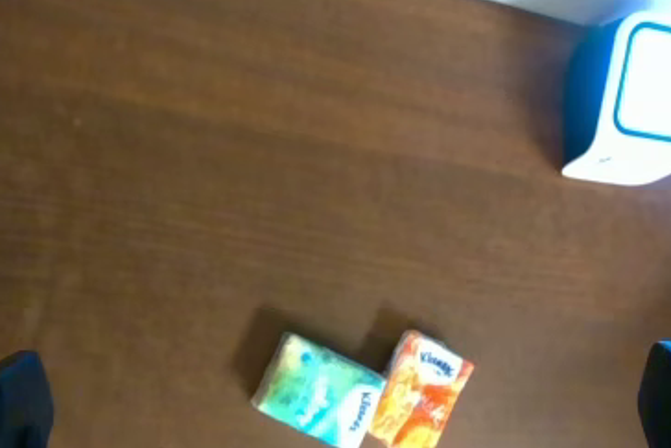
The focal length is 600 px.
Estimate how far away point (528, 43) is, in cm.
52.4
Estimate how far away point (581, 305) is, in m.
0.489
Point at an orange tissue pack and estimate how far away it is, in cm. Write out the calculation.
Position in the image: (428, 369)
Endpoints: (387, 383), (450, 412)
Apparent size = sqrt((450 - 387)**2 + (412 - 383)**2) = 69 px
True size ~ 4.9 cm
Distance = focal length * true size / apparent size = 600 * 4.9 / 69 = 42.6 cm
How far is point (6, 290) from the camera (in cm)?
38.1
